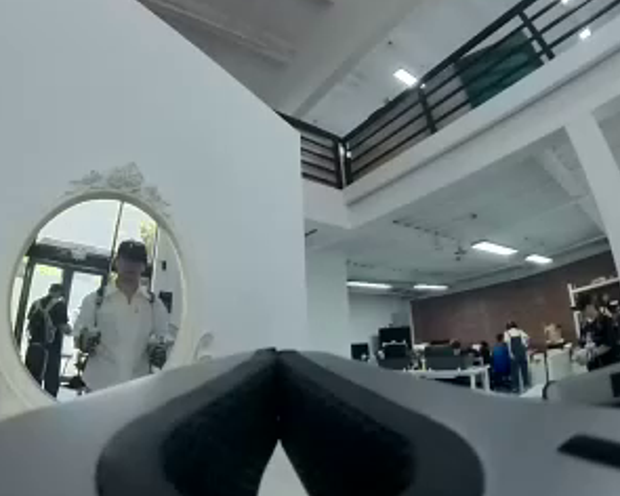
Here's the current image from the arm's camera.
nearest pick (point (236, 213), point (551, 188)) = point (236, 213)
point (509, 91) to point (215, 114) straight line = 8 ft
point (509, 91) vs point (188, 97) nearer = point (188, 97)
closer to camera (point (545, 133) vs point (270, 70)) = point (545, 133)
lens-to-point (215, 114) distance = 4 ft
